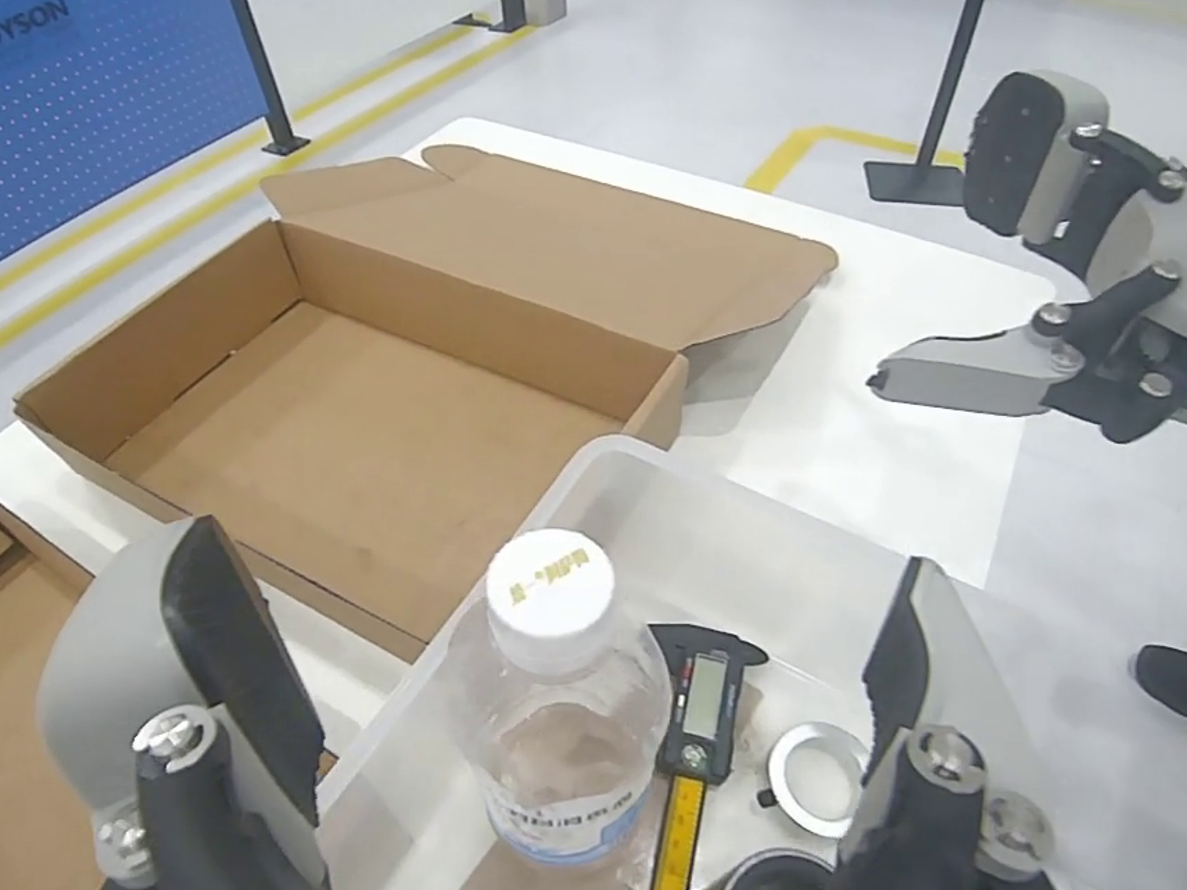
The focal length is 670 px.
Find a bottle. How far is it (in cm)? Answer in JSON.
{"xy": [565, 693], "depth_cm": 16.5}
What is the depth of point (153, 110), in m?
2.040
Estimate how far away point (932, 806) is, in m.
0.079
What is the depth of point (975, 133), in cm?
24.9
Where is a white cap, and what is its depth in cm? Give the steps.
Position in the image: (553, 581)
Endpoints: (550, 530), (550, 675)
Size in the image = 675 - 530 = 145 px
Actual size ≈ 3.3 cm
Distance from the camera = focal length × actual size / size in the image = 670 × 3.3 / 145 = 15.2 cm
